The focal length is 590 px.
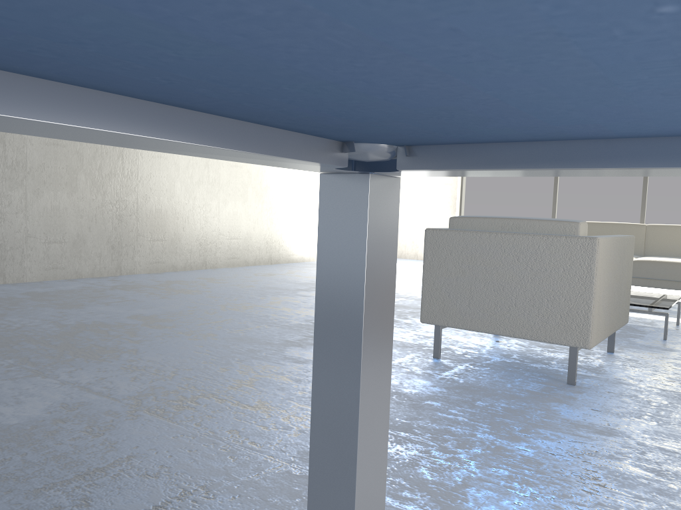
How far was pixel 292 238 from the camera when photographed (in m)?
7.20

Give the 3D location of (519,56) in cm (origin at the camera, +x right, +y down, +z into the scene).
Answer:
(11, -12, 37)

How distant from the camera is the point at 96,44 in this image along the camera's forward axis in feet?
1.26

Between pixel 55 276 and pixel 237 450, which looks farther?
pixel 55 276

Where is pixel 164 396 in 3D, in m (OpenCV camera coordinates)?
(-0.60, 0.48, 2.01)

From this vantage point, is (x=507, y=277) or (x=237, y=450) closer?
(x=237, y=450)

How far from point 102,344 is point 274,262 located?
4.28 meters

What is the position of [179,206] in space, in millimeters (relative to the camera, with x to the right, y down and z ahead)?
(-1573, -479, 5775)

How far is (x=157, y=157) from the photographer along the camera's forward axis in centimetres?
552

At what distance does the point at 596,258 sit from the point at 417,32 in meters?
2.15

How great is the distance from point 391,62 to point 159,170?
548 centimetres

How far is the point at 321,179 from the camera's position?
1011 millimetres

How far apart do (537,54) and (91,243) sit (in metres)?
5.19

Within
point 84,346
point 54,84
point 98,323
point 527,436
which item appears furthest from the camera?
point 98,323

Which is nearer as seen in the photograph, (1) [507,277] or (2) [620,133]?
(2) [620,133]

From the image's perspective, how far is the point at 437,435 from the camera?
1.75 meters

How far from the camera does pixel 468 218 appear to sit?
8.62ft

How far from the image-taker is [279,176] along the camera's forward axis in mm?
6930

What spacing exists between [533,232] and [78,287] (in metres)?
3.42

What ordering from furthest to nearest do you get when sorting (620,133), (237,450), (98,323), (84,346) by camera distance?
(98,323) > (84,346) > (237,450) > (620,133)

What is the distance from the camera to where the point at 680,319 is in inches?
161

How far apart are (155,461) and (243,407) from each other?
1.51 ft

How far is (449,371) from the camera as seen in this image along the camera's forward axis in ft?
8.13
